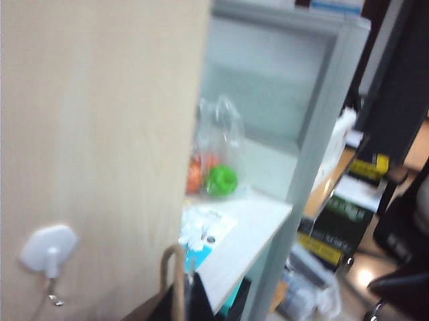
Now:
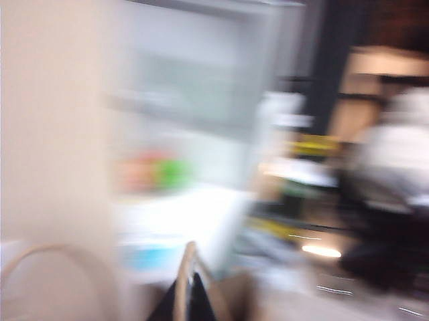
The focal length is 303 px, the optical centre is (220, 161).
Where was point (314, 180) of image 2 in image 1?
[368, 204]
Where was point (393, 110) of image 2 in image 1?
out of view
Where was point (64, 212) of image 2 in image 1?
[131, 205]
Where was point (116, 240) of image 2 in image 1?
[170, 237]
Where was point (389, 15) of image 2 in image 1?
out of view
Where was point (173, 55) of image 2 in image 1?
[235, 66]
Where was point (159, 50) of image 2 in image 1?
[223, 61]
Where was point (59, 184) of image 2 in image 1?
[130, 180]
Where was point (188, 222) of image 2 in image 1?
[233, 229]
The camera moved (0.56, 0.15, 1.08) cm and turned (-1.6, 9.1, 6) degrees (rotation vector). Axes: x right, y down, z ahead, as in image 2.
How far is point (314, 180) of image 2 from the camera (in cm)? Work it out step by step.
In image 1: (368, 204)
Lens distortion: small
With the camera's turn undone = (368, 204) rotated by (1.6, -9.1, -6) degrees = (315, 181)
Disparity in x = 315 - 314 = 1 px, too small to triangulate
Estimated depth ≈ 138.0 cm
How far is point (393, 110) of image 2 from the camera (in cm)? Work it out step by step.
In image 1: out of view, so can't triangulate
Estimated depth ≈ 134.1 cm
